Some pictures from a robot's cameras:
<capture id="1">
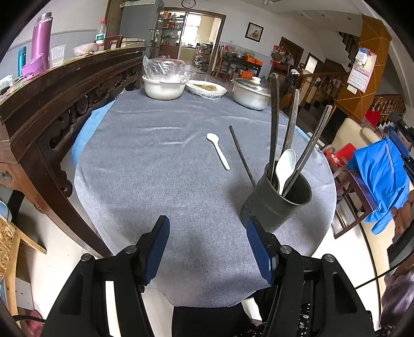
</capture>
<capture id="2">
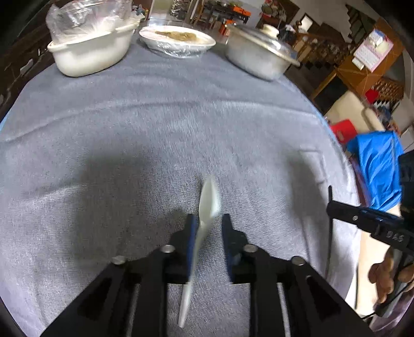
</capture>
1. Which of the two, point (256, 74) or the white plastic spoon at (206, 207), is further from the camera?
point (256, 74)
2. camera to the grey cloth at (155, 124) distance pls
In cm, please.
17.3
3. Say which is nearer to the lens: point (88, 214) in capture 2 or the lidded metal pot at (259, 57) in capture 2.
point (88, 214) in capture 2
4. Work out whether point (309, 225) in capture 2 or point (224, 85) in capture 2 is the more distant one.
point (224, 85) in capture 2
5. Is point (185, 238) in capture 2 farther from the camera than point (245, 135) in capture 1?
no
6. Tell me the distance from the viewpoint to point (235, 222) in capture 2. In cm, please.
15.5
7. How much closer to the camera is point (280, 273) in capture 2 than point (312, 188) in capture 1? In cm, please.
29.7
